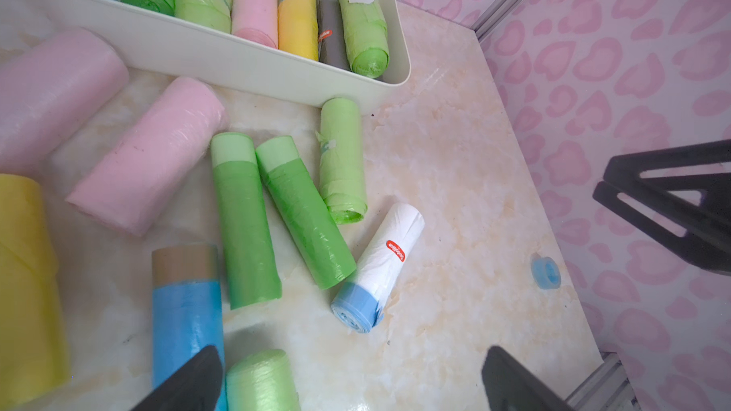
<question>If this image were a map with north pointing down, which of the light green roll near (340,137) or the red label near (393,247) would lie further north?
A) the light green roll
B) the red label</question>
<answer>B) the red label</answer>
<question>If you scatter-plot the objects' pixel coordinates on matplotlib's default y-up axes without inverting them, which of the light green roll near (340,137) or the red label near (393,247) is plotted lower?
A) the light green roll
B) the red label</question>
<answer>A) the light green roll</answer>
